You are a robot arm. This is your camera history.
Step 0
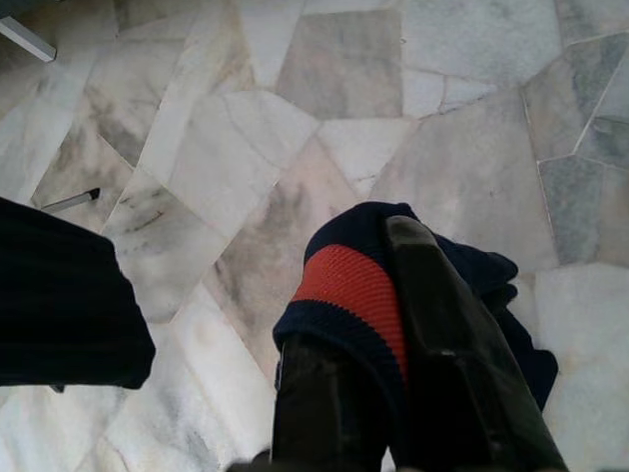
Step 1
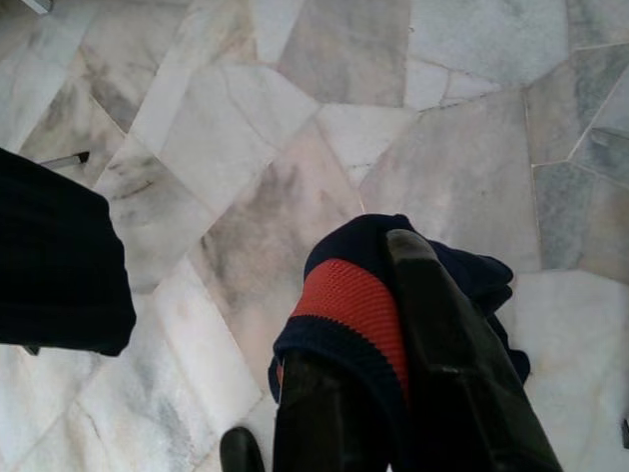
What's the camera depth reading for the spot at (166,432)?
About 29.7 inches.
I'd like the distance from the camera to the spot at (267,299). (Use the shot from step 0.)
Close to 30.7 inches.
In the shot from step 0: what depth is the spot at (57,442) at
The spot at (57,442) sits about 35.0 inches away.
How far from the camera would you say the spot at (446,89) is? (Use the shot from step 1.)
Roughly 29.2 inches from the viewpoint.
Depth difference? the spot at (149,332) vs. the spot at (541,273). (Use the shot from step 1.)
My estimate is 7.9 inches.
